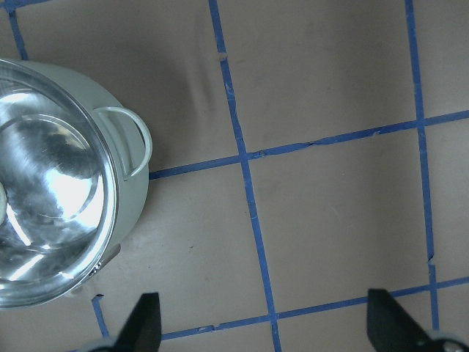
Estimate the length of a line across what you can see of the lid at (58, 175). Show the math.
True size ~ 20.9 cm
Edges: (58, 86), (58, 295)
Size in the image = 295 - 86 = 209 px
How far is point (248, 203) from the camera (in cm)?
46.0
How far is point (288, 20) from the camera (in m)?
0.416
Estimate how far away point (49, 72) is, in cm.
31.9
